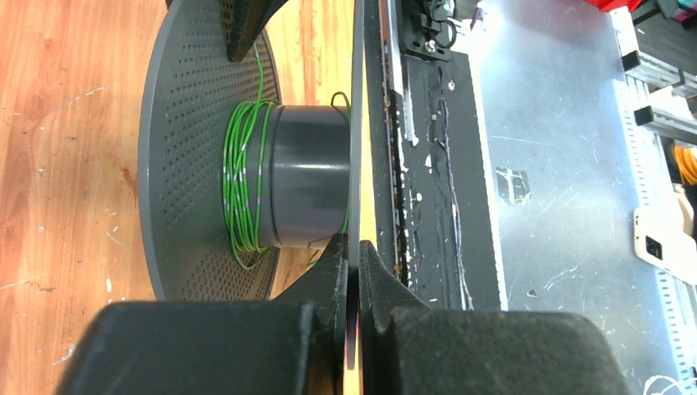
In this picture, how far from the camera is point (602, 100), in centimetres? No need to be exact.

The depth of point (602, 100) is 59 cm.

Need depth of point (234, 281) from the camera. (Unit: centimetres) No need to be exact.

Point (234, 281) lies at roughly 18 cm from the camera.

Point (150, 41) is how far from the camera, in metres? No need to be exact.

Measured from the camera, point (150, 41) is 0.28 m away.

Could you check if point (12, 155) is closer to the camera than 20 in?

yes

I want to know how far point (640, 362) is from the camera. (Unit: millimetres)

The distance between the lens and point (640, 362) is 483 mm.

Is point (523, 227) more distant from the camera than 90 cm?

no

